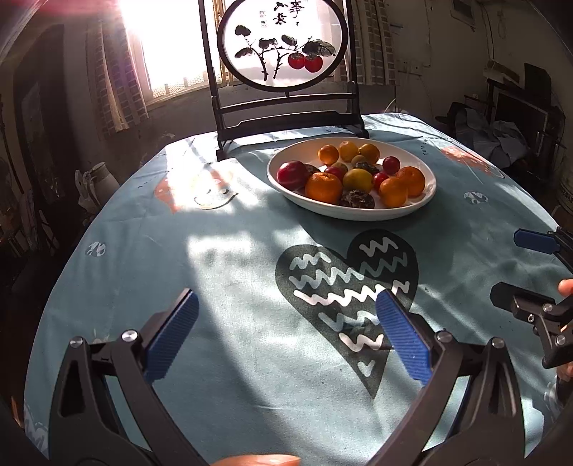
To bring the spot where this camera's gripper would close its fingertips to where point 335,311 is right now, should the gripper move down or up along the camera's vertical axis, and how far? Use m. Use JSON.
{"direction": "down", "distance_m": 0.036}

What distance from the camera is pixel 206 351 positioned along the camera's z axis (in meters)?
0.152

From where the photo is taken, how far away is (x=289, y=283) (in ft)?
0.667

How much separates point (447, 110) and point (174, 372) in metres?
1.692

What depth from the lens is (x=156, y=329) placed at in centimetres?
7.0

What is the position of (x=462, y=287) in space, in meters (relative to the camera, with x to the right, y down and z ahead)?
(0.177, 0.060, 0.163)

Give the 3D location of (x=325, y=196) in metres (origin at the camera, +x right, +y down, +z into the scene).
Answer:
(0.045, -0.035, 0.252)

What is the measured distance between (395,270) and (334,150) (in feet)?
0.789

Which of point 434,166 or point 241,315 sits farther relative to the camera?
point 434,166

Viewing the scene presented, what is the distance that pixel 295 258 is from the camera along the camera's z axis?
0.730ft

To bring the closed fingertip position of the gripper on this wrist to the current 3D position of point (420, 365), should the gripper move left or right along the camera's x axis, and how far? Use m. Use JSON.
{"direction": "right", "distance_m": 0.050}

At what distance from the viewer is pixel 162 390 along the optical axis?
0.398 feet

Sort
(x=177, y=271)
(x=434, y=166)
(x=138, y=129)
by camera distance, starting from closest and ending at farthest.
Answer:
(x=177, y=271) < (x=434, y=166) < (x=138, y=129)

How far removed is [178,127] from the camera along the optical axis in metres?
0.989

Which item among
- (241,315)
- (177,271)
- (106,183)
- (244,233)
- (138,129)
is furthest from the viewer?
(138,129)

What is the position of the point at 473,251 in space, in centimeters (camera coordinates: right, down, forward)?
(22.3, 2.8, 19.1)

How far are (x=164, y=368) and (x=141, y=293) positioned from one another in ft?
0.568

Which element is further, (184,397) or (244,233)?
(244,233)

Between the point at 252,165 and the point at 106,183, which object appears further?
the point at 106,183

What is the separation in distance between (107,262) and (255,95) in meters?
1.027

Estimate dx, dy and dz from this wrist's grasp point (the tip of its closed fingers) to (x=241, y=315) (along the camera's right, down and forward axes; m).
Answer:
(-0.039, 0.042, 0.047)

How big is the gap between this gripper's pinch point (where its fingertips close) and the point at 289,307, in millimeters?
60

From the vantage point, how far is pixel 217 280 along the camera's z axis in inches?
8.23

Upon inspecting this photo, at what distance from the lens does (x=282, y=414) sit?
110 mm

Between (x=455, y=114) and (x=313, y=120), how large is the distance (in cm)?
94.9

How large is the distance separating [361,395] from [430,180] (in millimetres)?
288

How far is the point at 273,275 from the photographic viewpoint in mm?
211
